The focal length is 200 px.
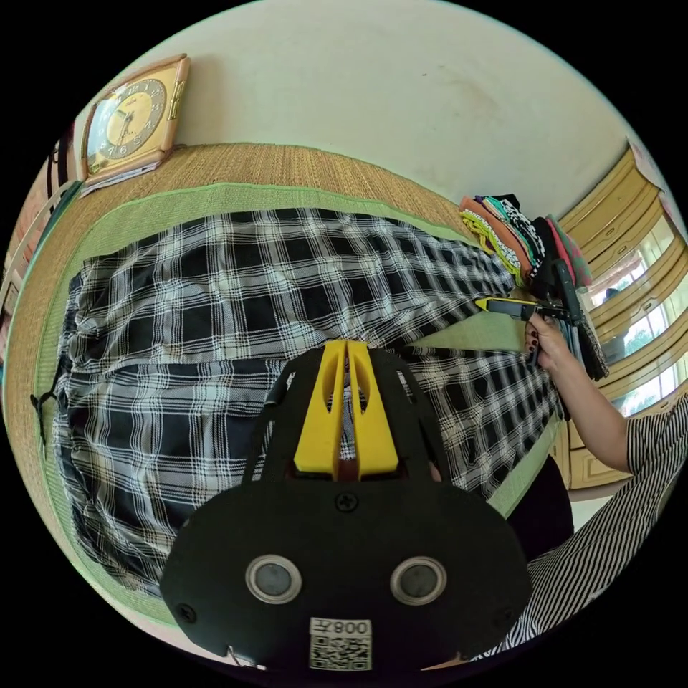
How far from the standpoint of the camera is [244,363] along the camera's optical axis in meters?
0.181

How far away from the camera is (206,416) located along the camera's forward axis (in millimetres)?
151

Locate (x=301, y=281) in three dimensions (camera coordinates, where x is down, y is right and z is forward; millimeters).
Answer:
(-89, -57, 247)

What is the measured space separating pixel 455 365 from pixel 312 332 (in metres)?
0.225

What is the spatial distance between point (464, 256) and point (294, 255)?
452 millimetres

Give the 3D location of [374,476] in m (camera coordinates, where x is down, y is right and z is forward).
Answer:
(0.043, 0.010, 0.061)

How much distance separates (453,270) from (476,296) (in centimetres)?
8.3

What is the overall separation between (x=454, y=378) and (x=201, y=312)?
1.146 ft

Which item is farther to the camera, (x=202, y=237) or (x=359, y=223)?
(x=359, y=223)

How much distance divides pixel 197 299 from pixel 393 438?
9.39 inches

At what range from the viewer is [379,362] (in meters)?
0.104

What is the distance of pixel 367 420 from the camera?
76 mm

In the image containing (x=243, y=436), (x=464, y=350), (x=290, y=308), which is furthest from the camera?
(x=464, y=350)

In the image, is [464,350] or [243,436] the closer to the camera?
[243,436]

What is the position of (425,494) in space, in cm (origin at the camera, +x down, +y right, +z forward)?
(4.2, 2.3, 4.7)

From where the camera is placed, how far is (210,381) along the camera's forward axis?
0.164 metres

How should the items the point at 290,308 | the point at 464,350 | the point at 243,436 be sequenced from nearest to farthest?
the point at 243,436 < the point at 290,308 < the point at 464,350

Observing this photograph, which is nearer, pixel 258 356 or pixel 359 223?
pixel 258 356

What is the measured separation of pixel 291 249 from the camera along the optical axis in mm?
258

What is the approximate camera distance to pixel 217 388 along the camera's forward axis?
0.535ft

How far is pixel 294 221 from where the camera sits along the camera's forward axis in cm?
27.6

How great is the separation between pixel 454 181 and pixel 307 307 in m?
0.883

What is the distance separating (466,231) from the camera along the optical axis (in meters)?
0.592
